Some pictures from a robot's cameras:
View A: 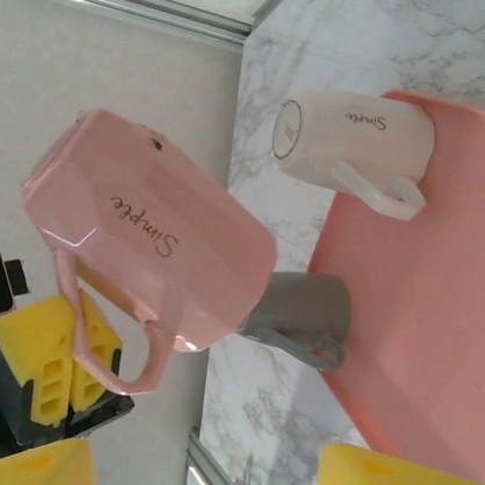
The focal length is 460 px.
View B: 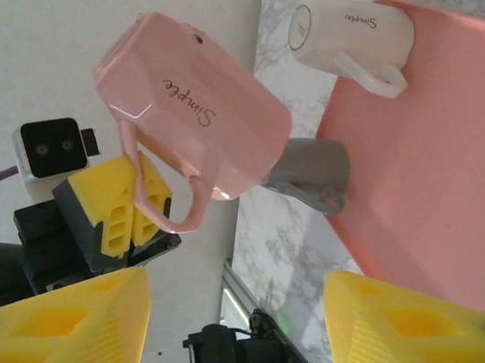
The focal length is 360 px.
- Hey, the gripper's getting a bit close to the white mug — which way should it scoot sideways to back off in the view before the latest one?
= left
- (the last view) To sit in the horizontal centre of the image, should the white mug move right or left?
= left
